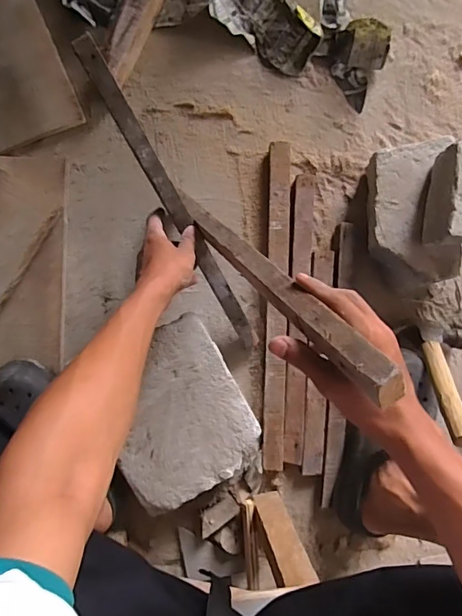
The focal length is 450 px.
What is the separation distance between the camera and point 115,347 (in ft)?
1.274

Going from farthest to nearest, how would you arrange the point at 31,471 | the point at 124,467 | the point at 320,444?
1. the point at 320,444
2. the point at 124,467
3. the point at 31,471

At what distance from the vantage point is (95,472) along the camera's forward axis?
30.9cm

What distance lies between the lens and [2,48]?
68.9cm

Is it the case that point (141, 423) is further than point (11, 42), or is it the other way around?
point (11, 42)

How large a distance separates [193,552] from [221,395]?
10.19 inches

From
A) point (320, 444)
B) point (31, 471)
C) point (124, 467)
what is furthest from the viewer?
point (320, 444)

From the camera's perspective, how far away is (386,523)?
60.2 centimetres

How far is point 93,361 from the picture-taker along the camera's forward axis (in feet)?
1.173

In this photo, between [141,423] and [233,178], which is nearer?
[141,423]

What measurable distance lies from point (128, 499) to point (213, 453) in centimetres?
16.1

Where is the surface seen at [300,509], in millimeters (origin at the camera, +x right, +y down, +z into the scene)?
(107, 313, 687)

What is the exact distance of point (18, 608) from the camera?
19.7 cm

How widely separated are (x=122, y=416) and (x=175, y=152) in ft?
1.619

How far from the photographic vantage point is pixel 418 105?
74.4cm

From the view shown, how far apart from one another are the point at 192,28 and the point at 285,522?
2.480ft

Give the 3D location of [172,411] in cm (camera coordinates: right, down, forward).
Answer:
(-8.2, 14.6, 62.5)

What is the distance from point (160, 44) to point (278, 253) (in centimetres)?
38.7

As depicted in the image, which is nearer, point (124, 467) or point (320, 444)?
point (124, 467)

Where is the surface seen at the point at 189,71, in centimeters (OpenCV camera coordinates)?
(-6.7, -37.7, 72.8)

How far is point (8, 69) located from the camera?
690mm

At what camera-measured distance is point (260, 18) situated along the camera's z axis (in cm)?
73.4

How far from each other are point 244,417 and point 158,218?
11.73 inches
